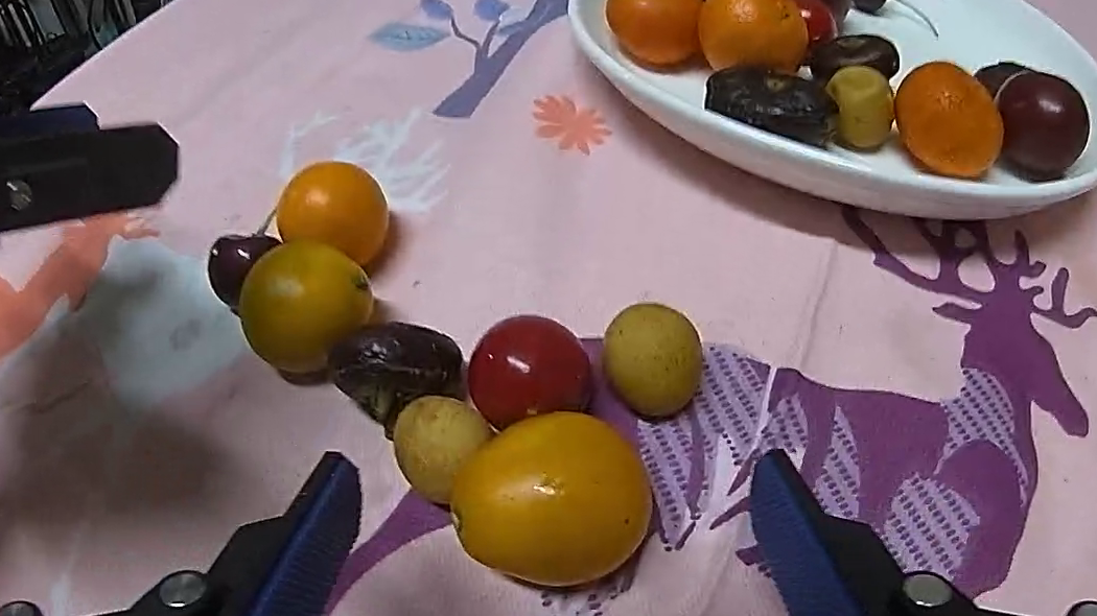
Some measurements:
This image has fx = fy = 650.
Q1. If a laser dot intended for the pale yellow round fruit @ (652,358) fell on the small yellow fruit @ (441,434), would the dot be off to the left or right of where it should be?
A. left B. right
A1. A. left

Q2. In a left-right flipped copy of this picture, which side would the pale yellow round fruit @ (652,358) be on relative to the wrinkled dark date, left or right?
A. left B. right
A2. A. left

